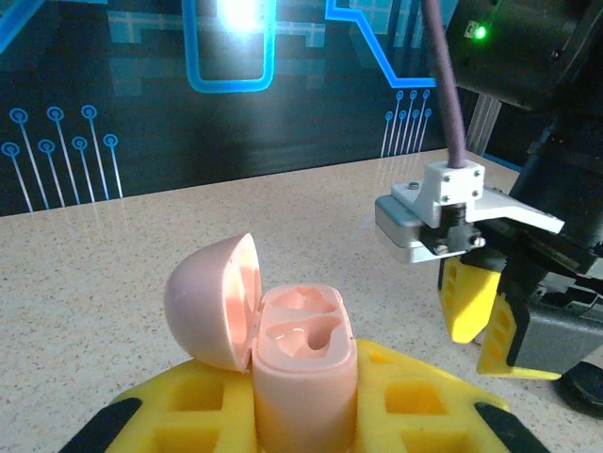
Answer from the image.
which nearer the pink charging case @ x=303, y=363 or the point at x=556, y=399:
The pink charging case @ x=303, y=363.
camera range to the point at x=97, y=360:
30.0 centimetres.
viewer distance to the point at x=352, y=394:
6.5 centimetres.
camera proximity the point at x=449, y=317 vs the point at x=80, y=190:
The point at x=449, y=317.
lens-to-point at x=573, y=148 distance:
17.9 centimetres.
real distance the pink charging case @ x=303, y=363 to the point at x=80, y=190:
54.2 centimetres.
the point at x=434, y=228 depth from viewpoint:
16.9 centimetres.
